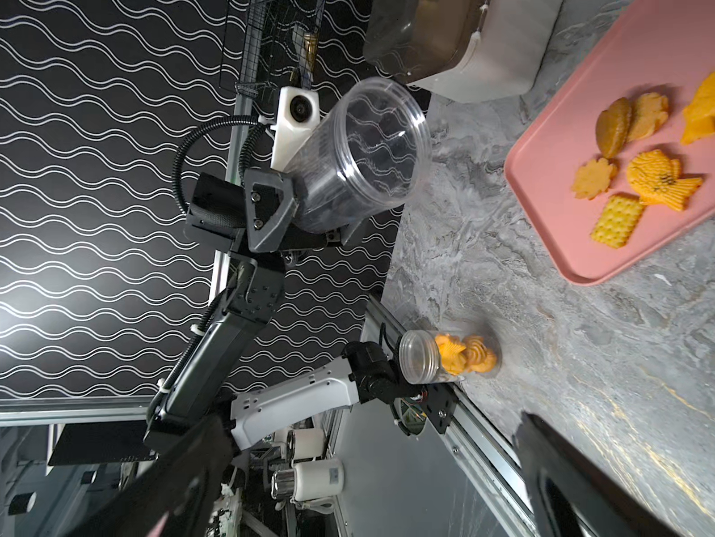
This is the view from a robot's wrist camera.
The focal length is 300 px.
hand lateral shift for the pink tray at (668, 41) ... 11.2 inches right
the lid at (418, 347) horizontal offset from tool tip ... 2.2 inches right
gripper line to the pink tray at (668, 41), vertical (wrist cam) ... 5.4 inches up
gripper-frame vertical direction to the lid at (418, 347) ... down
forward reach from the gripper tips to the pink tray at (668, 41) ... 11.4 inches
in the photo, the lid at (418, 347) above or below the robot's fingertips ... above
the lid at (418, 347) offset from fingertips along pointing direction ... 9.5 inches
